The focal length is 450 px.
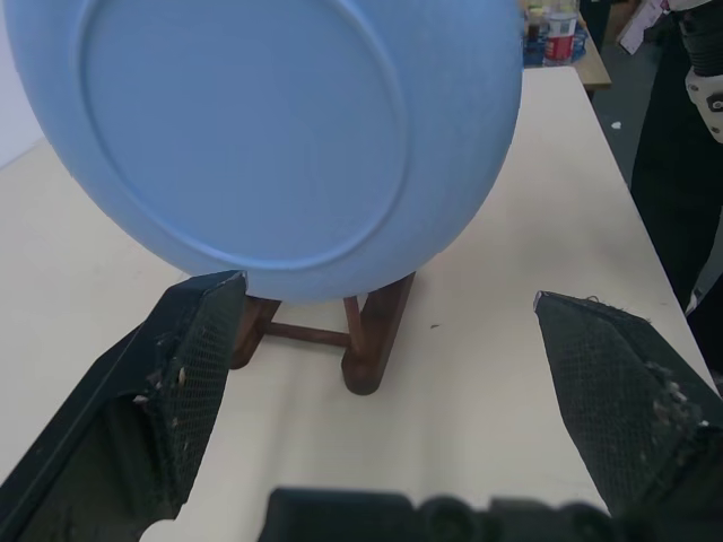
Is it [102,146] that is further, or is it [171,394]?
[102,146]

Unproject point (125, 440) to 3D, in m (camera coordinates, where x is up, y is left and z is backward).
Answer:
(-0.023, 0.032, -0.061)

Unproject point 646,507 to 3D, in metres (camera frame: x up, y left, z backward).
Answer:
(-0.035, -0.043, -0.065)

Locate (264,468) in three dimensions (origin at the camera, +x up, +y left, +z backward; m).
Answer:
(-0.108, 0.053, -0.247)

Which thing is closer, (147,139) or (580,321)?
(580,321)

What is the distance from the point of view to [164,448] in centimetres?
6.5

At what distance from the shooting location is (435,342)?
0.289 metres

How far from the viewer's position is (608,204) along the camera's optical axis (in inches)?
14.75

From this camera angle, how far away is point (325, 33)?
0.116 meters

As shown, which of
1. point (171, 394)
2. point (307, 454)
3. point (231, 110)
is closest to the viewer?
point (171, 394)

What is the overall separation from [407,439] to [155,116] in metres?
0.200

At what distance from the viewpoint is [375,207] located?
0.495 ft

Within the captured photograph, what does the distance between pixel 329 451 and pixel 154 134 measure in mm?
184

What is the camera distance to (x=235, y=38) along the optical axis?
0.393ft

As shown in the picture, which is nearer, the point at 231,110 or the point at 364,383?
the point at 231,110

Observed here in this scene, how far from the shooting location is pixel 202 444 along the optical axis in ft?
0.254

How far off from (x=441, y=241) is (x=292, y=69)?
0.081m

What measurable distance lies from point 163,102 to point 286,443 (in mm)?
192

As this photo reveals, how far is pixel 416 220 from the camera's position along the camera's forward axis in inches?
6.14

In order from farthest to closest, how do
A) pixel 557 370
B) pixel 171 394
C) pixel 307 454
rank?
1. pixel 307 454
2. pixel 557 370
3. pixel 171 394

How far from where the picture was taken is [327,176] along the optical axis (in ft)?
0.477

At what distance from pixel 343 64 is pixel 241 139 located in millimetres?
41

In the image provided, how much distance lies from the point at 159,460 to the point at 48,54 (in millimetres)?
127
